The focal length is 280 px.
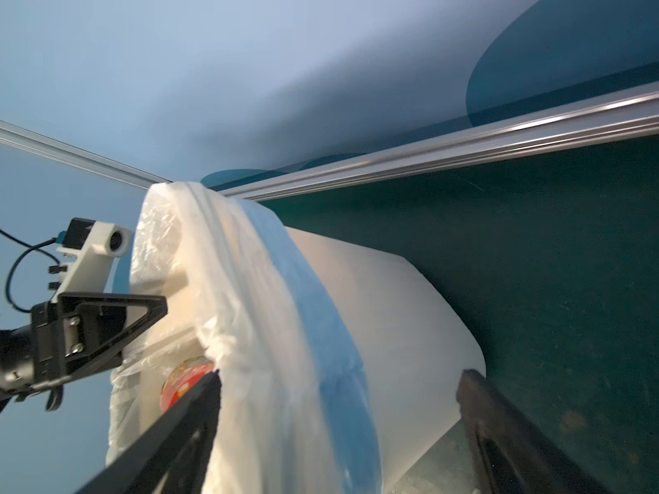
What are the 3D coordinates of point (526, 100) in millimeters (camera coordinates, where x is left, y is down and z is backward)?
(-211, -146, -289)

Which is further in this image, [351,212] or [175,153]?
[175,153]

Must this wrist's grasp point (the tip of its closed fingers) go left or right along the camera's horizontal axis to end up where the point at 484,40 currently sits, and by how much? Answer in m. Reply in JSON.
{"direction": "right", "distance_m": 0.131}

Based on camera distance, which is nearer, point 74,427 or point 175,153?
point 175,153

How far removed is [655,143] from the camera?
0.269 meters

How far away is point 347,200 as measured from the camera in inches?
19.71

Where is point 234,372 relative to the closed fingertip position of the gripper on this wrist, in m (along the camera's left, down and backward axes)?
(0.041, 0.001, -0.020)

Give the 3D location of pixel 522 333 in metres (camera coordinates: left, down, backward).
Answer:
(-0.214, 0.089, -0.309)

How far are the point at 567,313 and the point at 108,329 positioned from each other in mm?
444

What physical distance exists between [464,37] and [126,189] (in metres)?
0.799

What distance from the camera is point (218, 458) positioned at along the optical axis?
105 mm

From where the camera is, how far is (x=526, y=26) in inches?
8.43

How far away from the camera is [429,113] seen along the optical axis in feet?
1.093

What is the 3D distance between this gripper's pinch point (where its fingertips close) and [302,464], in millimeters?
43

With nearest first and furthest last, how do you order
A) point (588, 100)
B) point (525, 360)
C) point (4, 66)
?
point (588, 100) → point (525, 360) → point (4, 66)

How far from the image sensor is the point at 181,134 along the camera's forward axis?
48.3 cm

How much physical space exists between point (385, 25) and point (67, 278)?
0.354 m

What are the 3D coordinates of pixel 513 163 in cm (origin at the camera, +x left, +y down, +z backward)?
(-23.3, -9.9, -34.4)

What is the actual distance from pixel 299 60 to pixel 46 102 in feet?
1.537

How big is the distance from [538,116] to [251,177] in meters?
0.525

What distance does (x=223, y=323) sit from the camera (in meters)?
0.127

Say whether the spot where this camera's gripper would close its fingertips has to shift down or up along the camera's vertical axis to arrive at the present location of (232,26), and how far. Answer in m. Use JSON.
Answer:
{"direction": "up", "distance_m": 0.242}

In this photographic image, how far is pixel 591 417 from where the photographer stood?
0.868 feet

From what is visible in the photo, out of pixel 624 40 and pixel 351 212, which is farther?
pixel 351 212

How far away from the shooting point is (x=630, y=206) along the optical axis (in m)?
0.272

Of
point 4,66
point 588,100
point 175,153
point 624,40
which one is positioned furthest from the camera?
point 175,153

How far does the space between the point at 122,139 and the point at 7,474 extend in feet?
2.265
